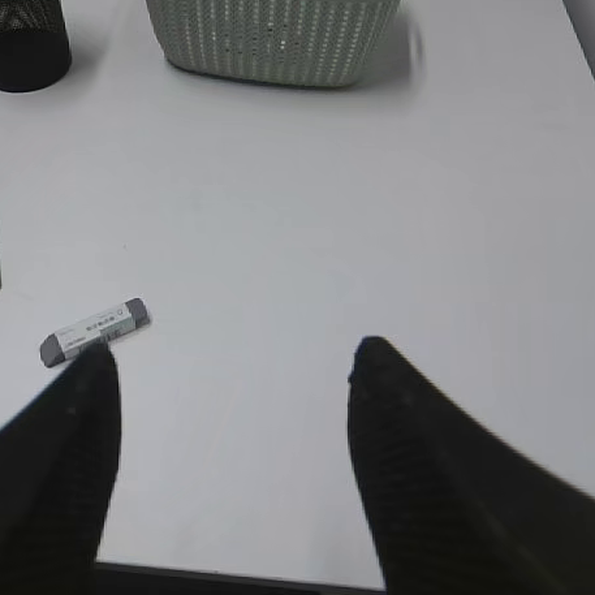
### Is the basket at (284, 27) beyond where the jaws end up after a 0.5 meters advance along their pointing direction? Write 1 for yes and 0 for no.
0

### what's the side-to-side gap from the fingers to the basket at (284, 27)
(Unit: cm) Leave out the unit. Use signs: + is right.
4.1

